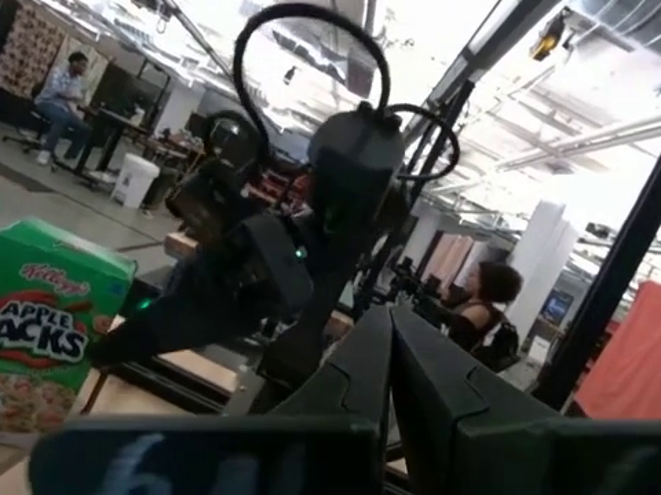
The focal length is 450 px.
farther one between the spot at [519, 206] and the spot at [430, 417] = the spot at [519, 206]
line length the spot at [607, 128] to the spot at [150, 344] = 14.1 ft
the spot at [607, 128] depth (from camera) = 11.9 ft
estimated 3D distance, the spot at [62, 29] to the spot at [368, 231] = 19.2 ft
the spot at [368, 231] camera range = 1.2 ft
